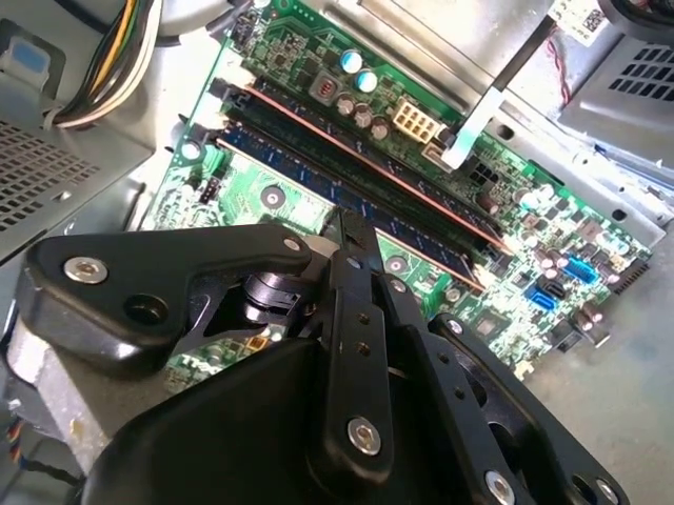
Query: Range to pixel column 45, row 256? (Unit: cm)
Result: 6.6 centimetres
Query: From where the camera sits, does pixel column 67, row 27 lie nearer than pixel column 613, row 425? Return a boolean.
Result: true
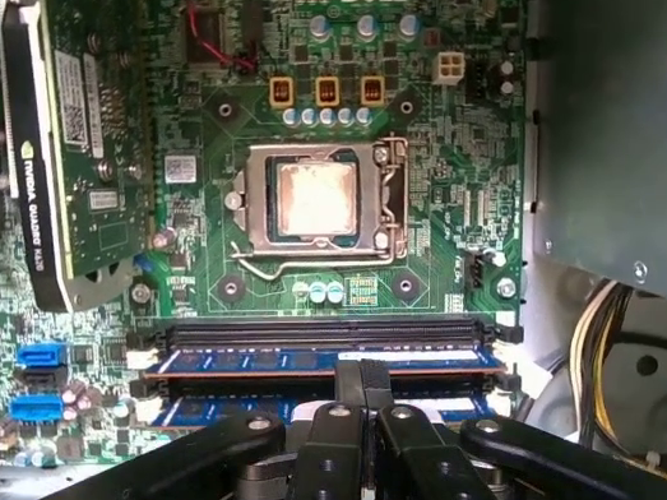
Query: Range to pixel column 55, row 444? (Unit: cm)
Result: 22.4 centimetres
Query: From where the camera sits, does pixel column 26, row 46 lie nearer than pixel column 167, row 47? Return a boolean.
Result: true
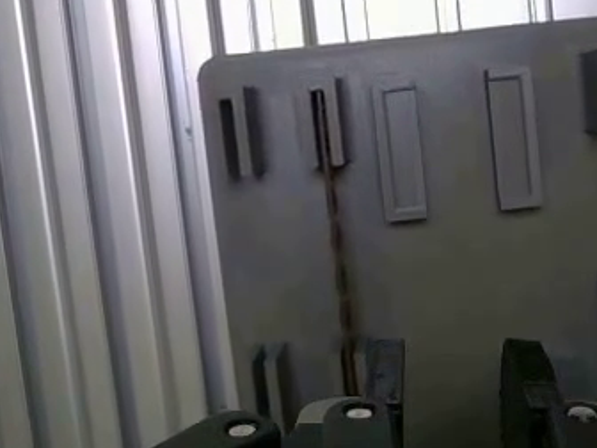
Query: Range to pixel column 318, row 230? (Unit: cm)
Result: 29.8 centimetres
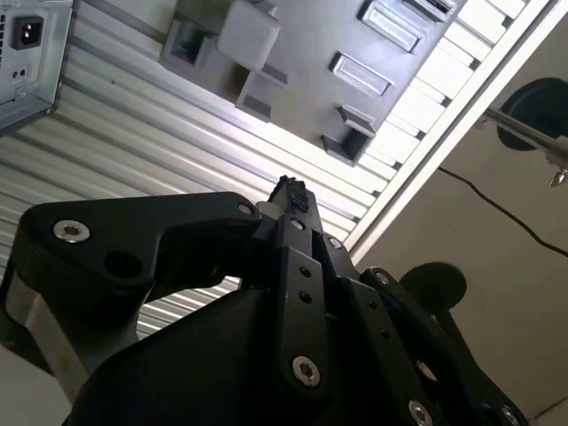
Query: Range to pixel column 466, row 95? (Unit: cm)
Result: 34.4 centimetres
